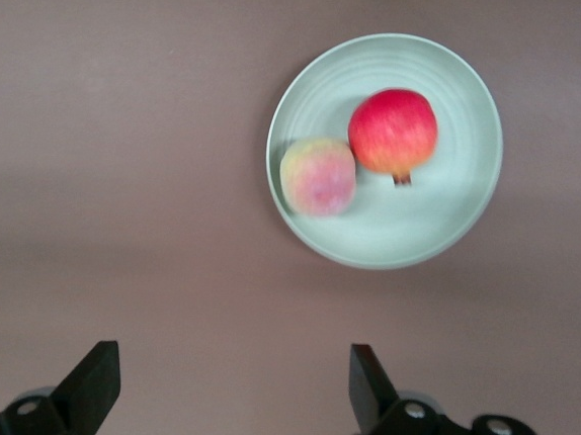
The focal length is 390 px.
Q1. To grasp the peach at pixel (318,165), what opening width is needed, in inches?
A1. 2.6in.

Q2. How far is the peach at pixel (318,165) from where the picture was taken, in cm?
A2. 34.9cm.

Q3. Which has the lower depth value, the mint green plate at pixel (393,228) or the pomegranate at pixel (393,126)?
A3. The pomegranate.

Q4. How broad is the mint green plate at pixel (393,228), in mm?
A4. 227mm.

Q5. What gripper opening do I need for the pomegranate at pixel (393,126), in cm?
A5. 7.8cm.

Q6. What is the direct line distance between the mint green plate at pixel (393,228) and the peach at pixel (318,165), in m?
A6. 0.122m.

